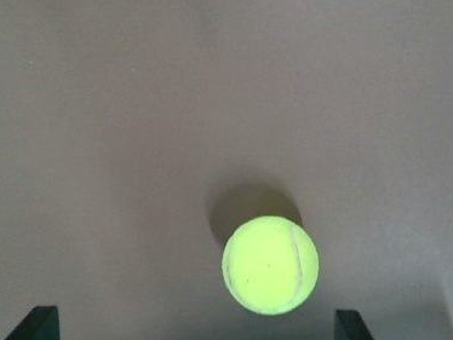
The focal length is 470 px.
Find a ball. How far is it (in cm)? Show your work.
Pixel: (271, 264)
Edges: (270, 215), (270, 316)
Size in the image = 316 - 215 = 101 px
Real size ≈ 6.5 cm
Distance from the camera = focal length × real size / size in the image = 470 × 6.5 / 101 = 30.2 cm
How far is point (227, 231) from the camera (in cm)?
36.4
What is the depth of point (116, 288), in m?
0.386
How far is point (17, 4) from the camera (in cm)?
33.9
